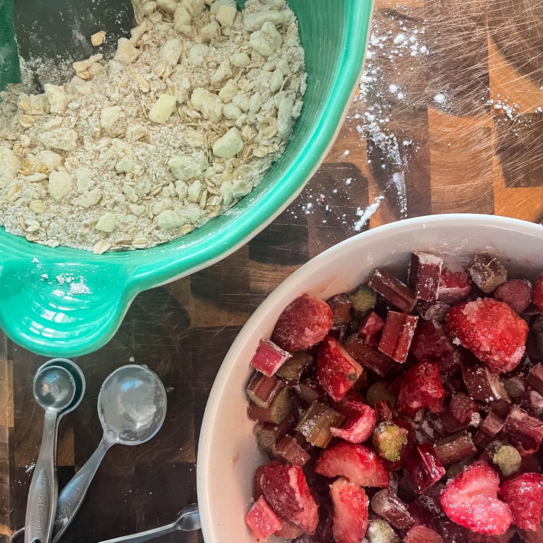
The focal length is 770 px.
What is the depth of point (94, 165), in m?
0.352
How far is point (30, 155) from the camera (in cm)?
35.4
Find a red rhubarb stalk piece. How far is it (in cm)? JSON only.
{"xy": [397, 335], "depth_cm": 36.2}
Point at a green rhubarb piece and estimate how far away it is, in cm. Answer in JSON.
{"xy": [389, 440], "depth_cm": 35.6}
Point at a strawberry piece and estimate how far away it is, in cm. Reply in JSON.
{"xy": [489, 333], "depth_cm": 35.4}
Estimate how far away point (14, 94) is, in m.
0.368
